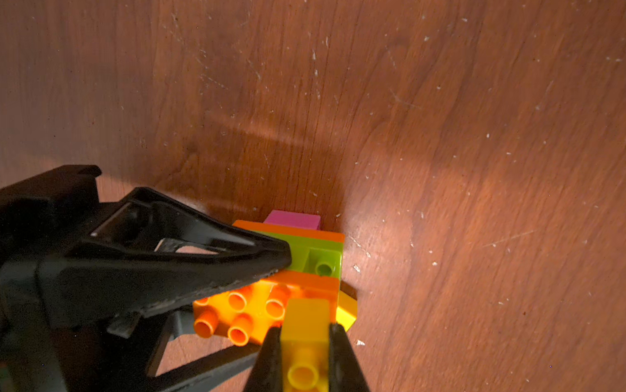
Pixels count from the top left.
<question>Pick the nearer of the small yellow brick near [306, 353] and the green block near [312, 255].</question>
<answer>the small yellow brick</answer>
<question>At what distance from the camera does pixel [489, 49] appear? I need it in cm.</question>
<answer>13.0 centimetres</answer>
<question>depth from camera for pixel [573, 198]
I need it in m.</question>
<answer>0.144 metres</answer>
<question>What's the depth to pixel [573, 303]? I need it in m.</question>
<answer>0.161 metres</answer>
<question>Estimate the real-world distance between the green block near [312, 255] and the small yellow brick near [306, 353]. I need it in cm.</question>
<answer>5.7 centimetres</answer>
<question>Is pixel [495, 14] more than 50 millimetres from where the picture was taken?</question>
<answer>yes</answer>
